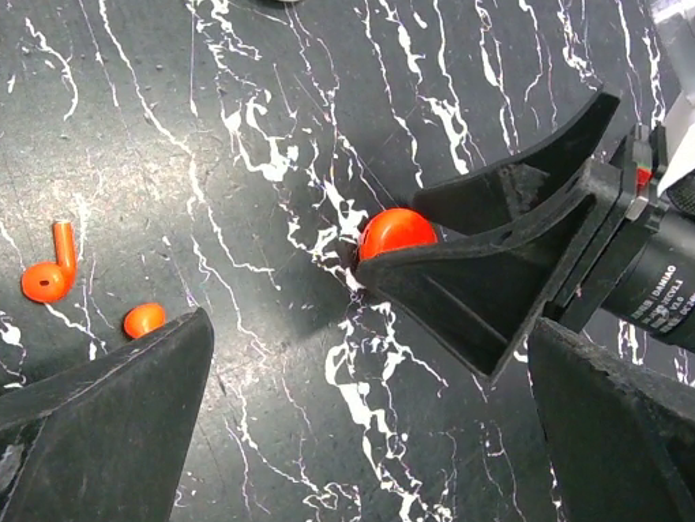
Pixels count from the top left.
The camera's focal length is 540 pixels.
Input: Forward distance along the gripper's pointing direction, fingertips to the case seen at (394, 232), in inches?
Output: approximately 4.6 inches
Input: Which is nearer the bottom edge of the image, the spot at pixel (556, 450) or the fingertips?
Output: the spot at pixel (556, 450)
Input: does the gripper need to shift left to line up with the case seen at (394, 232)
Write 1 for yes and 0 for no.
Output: 0
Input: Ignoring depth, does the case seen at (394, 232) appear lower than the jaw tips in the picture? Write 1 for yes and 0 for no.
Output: 0
